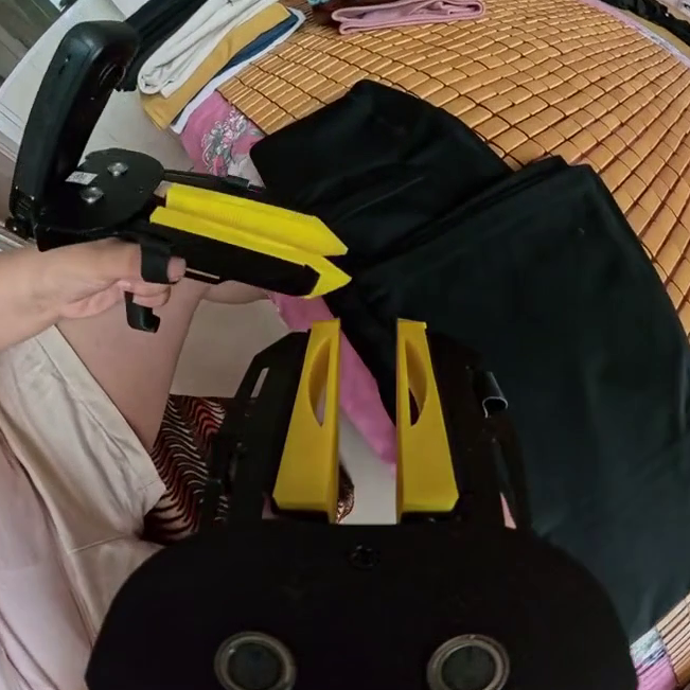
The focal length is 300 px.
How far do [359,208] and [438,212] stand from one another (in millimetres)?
67

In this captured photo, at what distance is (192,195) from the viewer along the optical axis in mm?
124

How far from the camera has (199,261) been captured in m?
0.132

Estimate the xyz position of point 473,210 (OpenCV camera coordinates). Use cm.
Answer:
(10.4, -10.8, 21.2)

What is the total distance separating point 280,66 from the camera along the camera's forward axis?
354mm

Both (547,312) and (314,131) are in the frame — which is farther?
(314,131)

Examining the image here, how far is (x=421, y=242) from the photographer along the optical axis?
222mm

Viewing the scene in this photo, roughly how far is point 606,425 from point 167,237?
308mm

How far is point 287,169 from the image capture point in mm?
264

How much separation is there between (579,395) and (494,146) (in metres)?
0.243

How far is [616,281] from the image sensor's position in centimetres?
18.0

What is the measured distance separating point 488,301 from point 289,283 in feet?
0.477

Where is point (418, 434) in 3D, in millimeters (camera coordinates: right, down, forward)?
(19, 23, 74)

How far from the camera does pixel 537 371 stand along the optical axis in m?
0.188

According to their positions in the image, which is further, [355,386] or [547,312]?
[355,386]

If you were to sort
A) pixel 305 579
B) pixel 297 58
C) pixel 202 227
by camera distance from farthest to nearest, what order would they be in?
1. pixel 297 58
2. pixel 202 227
3. pixel 305 579

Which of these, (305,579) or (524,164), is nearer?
(305,579)

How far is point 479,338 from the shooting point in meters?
0.202

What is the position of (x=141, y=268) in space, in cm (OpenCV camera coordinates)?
(-10.2, -3.6, 12.6)

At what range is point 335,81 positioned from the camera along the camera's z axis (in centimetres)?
31.1

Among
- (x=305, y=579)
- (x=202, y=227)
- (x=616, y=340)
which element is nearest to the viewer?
(x=305, y=579)

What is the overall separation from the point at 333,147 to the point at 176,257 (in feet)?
0.691

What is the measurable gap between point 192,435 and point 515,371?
1.370 ft
